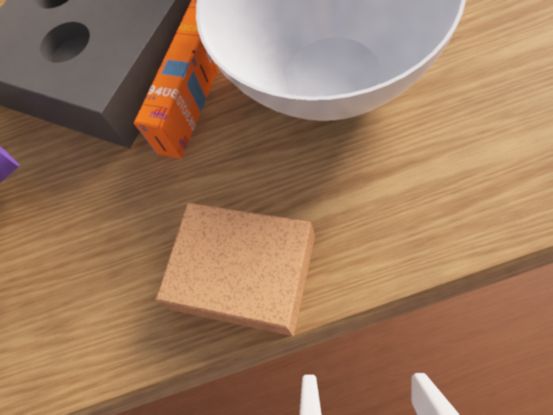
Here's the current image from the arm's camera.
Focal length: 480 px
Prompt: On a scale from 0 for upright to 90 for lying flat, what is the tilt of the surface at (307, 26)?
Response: ~42°.

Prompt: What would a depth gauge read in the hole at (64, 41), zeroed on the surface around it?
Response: ~1.1 centimeters.

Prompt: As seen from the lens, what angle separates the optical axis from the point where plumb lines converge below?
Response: ~26°.

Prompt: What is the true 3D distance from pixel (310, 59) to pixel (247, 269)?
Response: ~12.4 centimeters.

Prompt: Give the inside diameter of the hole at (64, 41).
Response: ~2.7 centimeters.

